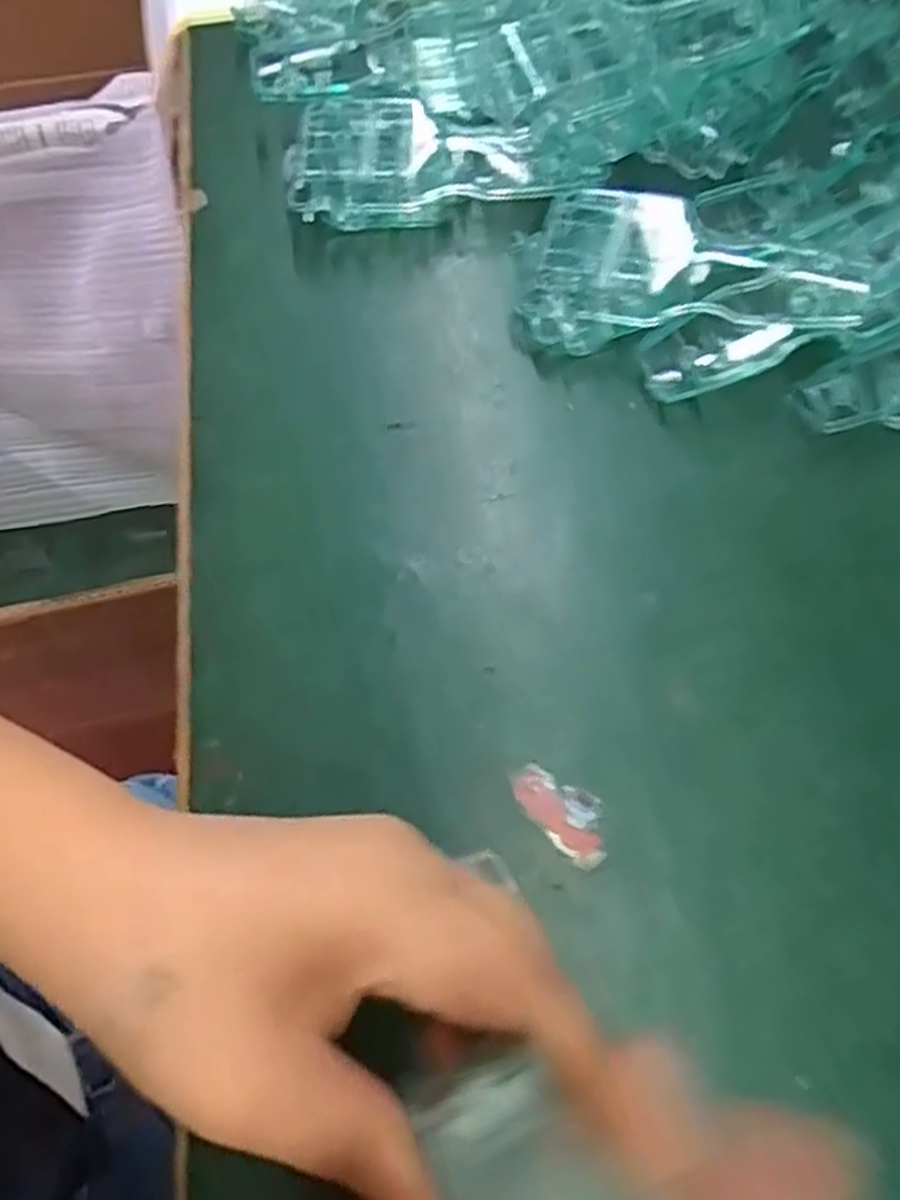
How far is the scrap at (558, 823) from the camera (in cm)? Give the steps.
Endpoints: (521, 768), (605, 860)
Physical size ≈ 4.0 cm
Apparent size = √((605 − 521)² + (860 − 768)²) = 125 px
Focal length ≈ 870 px
Depth = focal length × physical size / apparent size = 870 × 4.0 / 125 = 27.8 cm
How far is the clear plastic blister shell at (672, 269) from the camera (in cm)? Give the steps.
Endpoints: (520, 329), (861, 273)
Physical size ≈ 13.3 cm
Apparent size = √((861 − 520)² + (329 − 273)²) = 346 px
Depth = focal length × physical size / apparent size = 870 × 13.3 / 346 = 33.4 cm
